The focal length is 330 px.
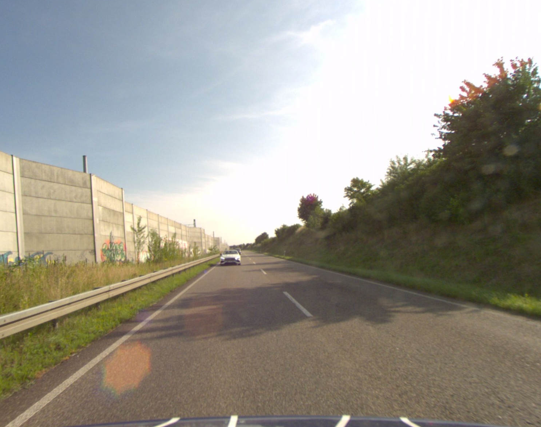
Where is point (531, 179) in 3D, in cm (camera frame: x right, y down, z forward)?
(1083, -131, 1556)

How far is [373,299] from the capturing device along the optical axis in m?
10.2

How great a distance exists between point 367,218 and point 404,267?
11676mm

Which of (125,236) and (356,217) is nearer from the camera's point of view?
(125,236)

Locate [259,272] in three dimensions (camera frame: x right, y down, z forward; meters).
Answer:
(-0.87, 3.94, 21.46)

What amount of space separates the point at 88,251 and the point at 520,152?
76.9ft

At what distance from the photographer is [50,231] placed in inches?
693

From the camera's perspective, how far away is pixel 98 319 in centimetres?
735

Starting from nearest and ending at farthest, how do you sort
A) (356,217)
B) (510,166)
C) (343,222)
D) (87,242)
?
(510,166) → (87,242) → (356,217) → (343,222)

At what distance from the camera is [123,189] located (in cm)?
2617

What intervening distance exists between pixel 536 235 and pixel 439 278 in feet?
11.2

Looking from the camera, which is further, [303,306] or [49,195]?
[49,195]

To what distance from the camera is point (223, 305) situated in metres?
9.42

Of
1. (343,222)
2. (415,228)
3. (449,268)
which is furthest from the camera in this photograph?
(343,222)

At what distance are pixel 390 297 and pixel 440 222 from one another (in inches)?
464

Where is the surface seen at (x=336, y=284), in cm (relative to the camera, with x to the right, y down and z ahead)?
(264, 303, 1394)

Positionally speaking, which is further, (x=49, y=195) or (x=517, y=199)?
(x=49, y=195)

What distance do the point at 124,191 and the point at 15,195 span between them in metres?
10.2

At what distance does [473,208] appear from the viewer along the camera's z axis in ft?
58.3

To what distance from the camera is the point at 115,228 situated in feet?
77.8

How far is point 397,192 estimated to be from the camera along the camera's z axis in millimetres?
26852

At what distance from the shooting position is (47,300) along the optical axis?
816 centimetres

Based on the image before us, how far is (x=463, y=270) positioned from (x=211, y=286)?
1023cm
